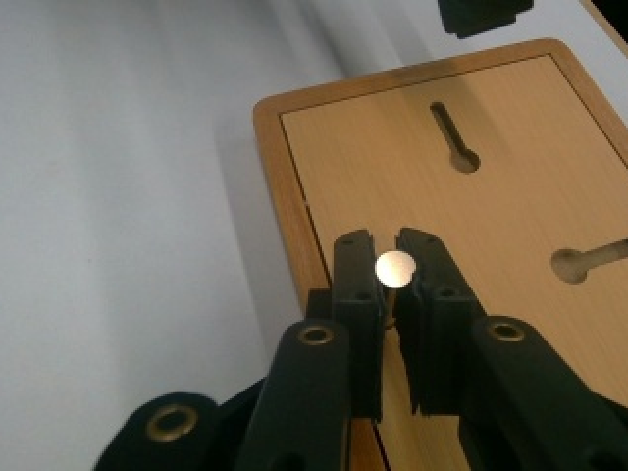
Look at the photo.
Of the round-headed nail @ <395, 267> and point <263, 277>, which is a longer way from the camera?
Point <263, 277>.

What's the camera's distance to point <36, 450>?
0.098 metres.

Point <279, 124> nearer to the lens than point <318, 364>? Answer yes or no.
No.

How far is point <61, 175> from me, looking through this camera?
0.130 metres.

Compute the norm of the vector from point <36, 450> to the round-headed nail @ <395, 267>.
0.089 metres.

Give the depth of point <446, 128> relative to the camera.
0.130 metres.

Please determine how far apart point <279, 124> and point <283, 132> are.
0.004 metres.

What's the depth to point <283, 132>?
0.132 metres.

